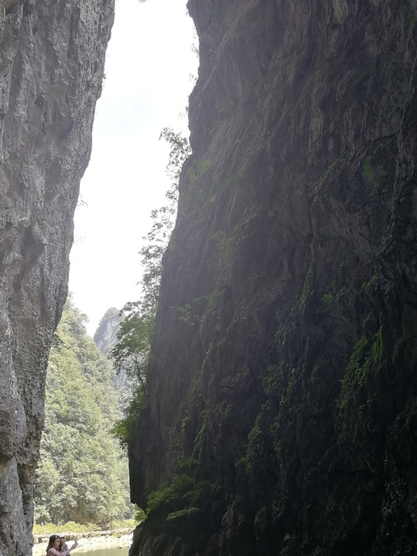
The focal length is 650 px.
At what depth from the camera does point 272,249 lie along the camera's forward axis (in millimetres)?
23332

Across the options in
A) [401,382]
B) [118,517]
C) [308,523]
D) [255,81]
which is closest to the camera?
[401,382]

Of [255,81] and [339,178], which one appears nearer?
[339,178]

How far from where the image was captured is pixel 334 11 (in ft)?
67.1

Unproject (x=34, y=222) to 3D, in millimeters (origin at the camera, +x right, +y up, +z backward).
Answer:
(-4062, 1297, -15332)

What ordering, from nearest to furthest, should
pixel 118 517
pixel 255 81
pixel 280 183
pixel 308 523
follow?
pixel 308 523 → pixel 280 183 → pixel 255 81 → pixel 118 517

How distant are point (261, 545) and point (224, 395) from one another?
5.83 metres

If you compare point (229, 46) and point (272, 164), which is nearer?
point (272, 164)

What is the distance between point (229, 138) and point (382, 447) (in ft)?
58.1

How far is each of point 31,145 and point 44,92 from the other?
129cm

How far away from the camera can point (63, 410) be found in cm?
6119

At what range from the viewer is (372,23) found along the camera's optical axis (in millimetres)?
18255

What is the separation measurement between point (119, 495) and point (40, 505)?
12.9 m

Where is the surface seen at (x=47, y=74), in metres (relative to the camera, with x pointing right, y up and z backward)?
(-3.78, 4.77, -15.47)

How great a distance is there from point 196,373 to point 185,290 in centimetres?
435

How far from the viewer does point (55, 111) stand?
1637cm

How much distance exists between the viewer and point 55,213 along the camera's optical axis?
708 inches

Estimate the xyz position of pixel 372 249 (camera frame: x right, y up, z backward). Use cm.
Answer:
(418, 72, -1668)

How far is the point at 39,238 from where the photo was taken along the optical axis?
15.6 m

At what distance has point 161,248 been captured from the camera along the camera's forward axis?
4114 cm

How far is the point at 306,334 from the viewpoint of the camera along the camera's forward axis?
1906 cm

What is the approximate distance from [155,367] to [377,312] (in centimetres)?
1878

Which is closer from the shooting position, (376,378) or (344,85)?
(376,378)
